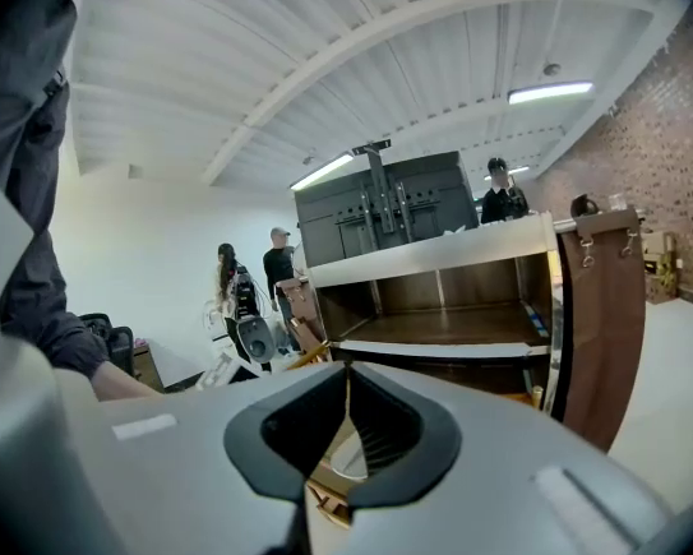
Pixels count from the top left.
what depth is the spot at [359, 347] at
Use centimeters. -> 70 centimeters
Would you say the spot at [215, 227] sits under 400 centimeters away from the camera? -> yep
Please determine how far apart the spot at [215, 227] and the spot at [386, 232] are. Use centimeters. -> 263 centimeters
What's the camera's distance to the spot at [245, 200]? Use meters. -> 2.91 meters
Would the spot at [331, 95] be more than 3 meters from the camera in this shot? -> nope
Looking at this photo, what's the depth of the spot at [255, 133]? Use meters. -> 1.74 meters
